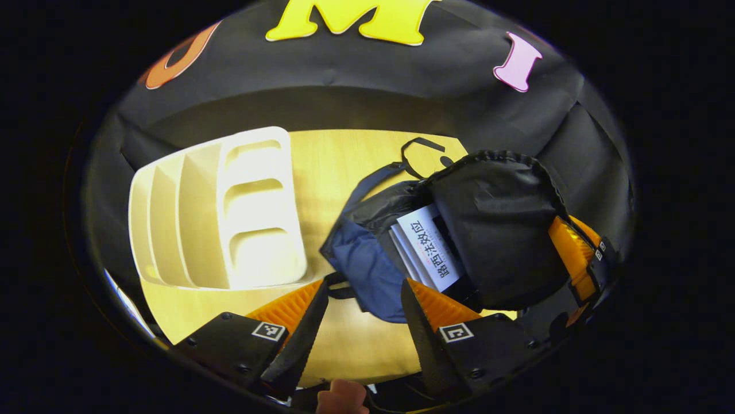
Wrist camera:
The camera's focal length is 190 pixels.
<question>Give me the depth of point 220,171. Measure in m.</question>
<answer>0.168 m.</answer>
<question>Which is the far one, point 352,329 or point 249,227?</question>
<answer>Point 352,329.</answer>
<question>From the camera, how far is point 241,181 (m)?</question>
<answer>0.176 m.</answer>
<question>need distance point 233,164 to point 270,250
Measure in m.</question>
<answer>0.134 m.</answer>
